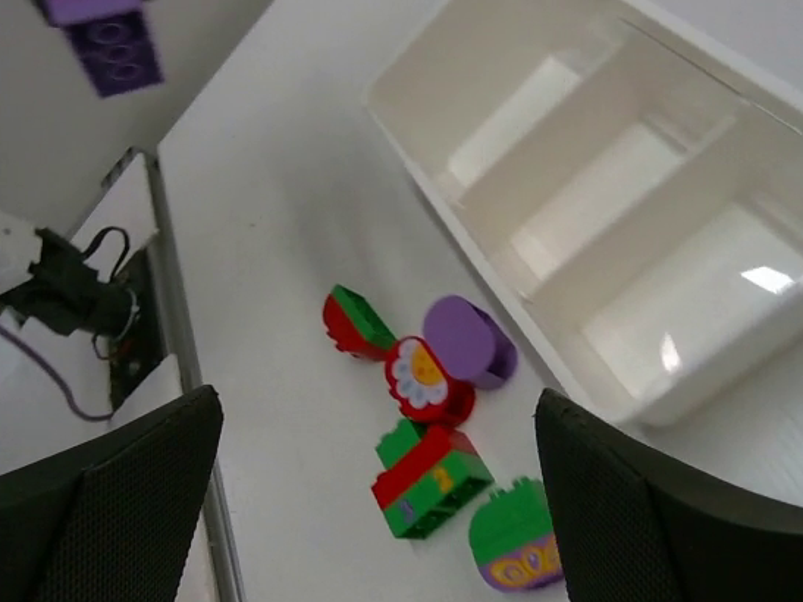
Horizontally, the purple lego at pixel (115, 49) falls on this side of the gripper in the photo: left
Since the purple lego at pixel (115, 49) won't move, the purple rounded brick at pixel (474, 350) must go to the left in the image to meet it.
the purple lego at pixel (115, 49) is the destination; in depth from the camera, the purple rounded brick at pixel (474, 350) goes closer
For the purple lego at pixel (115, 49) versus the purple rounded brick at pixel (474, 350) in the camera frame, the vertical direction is up.
